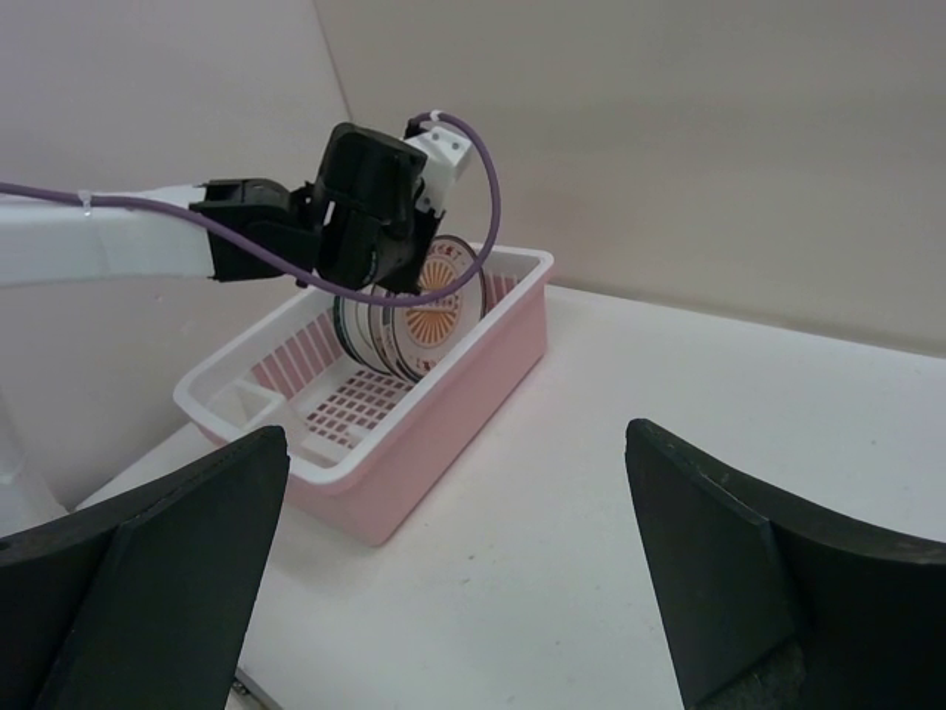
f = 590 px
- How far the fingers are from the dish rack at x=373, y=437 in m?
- 0.408 m.
